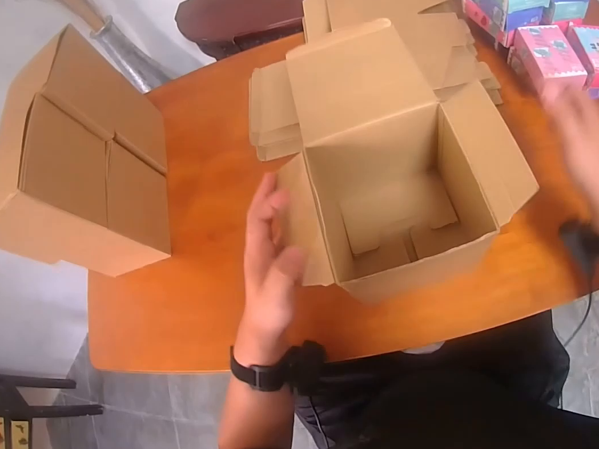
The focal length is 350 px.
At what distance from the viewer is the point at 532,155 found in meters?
0.411

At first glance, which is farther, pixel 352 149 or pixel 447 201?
pixel 447 201

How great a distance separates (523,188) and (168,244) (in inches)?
20.56

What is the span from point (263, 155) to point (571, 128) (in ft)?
1.428

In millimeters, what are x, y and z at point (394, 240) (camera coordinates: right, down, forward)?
(123, 22, 442)

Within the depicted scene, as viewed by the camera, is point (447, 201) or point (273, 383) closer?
point (273, 383)

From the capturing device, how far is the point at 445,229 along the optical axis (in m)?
0.425

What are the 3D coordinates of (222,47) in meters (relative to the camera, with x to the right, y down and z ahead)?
(-0.189, -0.400, 0.723)

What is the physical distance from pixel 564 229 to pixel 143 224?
575mm

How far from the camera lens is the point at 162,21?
881 mm

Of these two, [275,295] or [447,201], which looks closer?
[275,295]

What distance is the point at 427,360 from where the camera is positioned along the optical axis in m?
0.542

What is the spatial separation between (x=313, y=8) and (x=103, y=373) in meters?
1.821

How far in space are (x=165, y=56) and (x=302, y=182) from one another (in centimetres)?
95.0

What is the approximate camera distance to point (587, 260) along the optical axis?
29.9 centimetres

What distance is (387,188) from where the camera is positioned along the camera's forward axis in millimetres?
474

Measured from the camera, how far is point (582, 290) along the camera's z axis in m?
0.330

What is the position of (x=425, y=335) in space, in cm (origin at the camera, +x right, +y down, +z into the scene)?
(15.6, 14.4, 41.0)

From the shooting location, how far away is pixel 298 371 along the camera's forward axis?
38.2 centimetres

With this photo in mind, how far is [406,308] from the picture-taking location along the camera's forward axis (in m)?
0.427

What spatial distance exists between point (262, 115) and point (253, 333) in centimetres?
37.1
